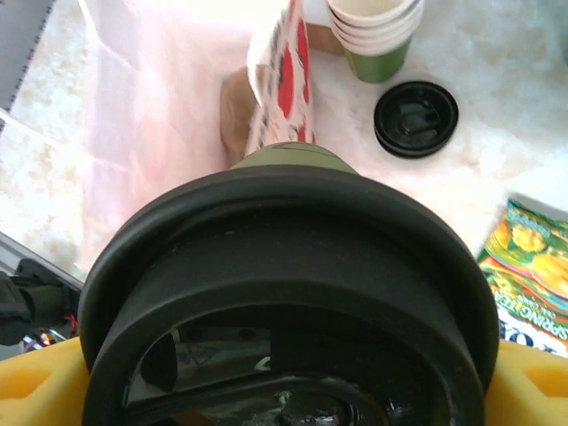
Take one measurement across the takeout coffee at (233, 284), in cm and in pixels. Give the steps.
Physical span ≈ 8.1 cm
Endpoints: (85, 284), (487, 284)
Span in the image = 487 − 85 = 402 px
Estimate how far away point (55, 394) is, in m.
0.065
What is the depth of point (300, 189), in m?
0.064
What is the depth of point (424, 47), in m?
0.423
